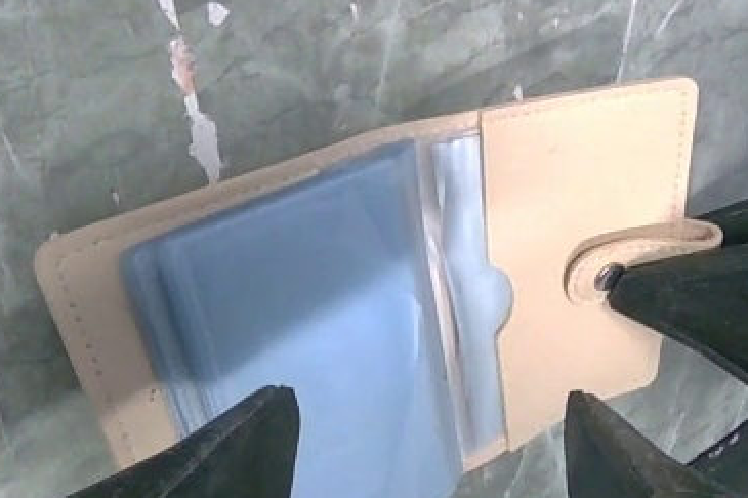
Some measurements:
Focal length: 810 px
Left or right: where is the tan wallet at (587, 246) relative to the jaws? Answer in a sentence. In the photo, the tan wallet at (587, 246) is found to the right of the gripper.
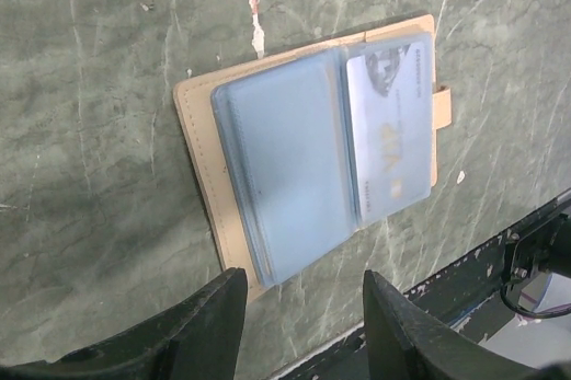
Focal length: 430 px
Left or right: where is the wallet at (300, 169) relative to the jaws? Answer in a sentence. In the photo, the wallet at (300, 169) is found to the left of the gripper.
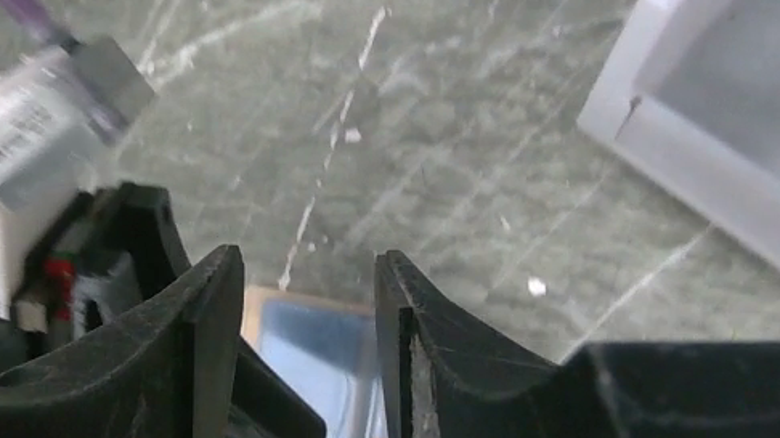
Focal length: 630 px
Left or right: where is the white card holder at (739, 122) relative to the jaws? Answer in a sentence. In the photo, the white card holder at (739, 122) is found to the right of the gripper.
